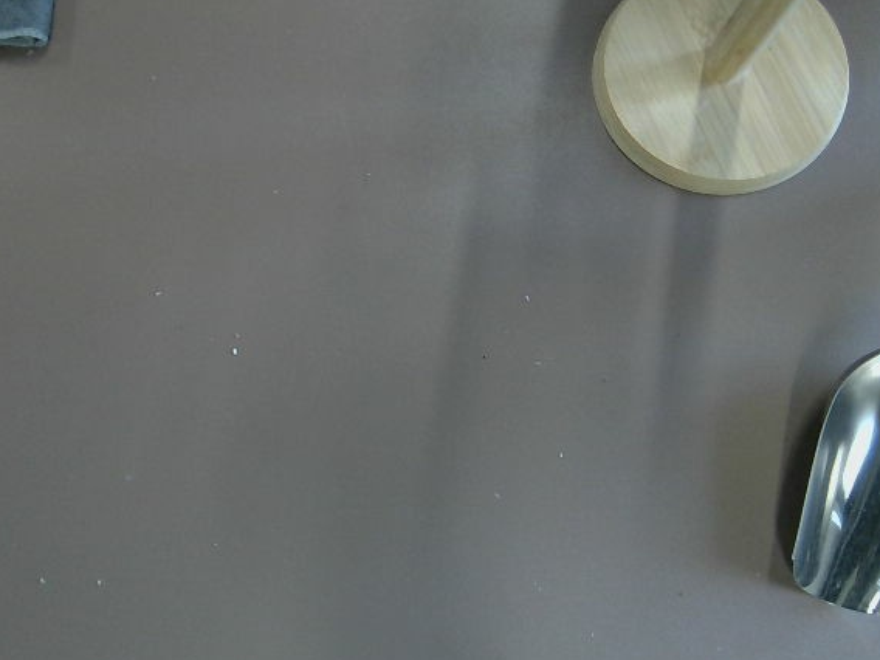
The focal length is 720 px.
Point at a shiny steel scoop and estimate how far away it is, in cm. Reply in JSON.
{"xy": [849, 538], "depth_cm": 37.3}
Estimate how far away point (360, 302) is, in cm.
43.0
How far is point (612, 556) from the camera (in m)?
0.396
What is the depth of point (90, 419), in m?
0.429
